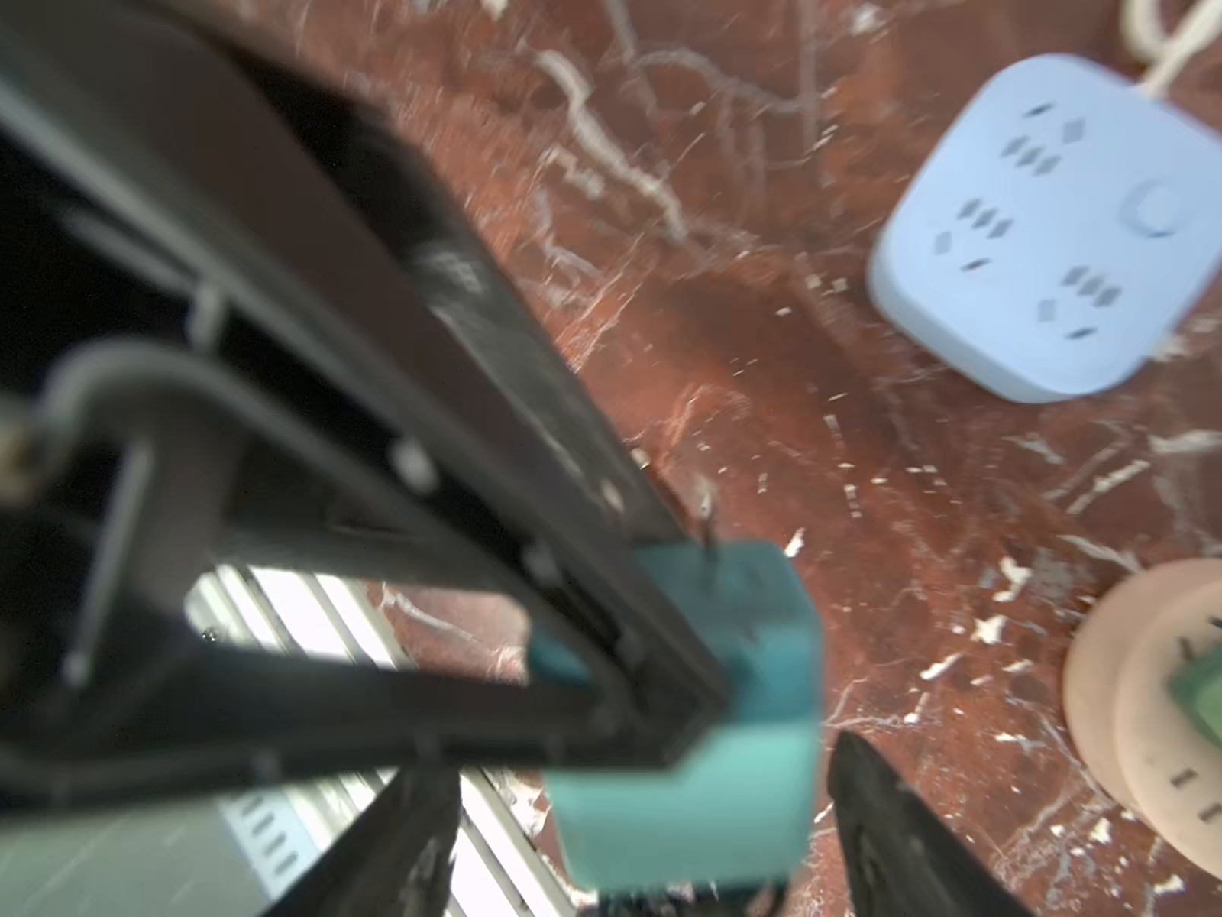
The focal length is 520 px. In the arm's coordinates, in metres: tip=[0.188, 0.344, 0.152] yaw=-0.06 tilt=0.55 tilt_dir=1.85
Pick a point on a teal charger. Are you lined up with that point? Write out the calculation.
Teal charger: pixel (712, 819)
Where the gripper would land: (633, 757)
Error right in the image ≈ 0.016 m
Error up in the image ≈ 0.002 m
Image right, in the arm's axes = (cos(yaw), sin(yaw)) = (cos(-0.06), sin(-0.06)) = (0.998, -0.060)
Image up, in the arm's axes = (-sin(yaw), cos(yaw)) = (0.060, 0.998)
Move = error right * image right + error up * image up = 0.016 * (0.998, -0.060) + 0.002 * (0.060, 0.998) = (0.016, 0.001) m
Target = tip + move = (0.188, 0.344) + (0.016, 0.001) = (0.204, 0.345) m
Distance to move = sqrt(0.016^2 + 0.001^2) = 0.016 m
Lined up (within 0.02 m)? 0.016 < 0.02, so yes
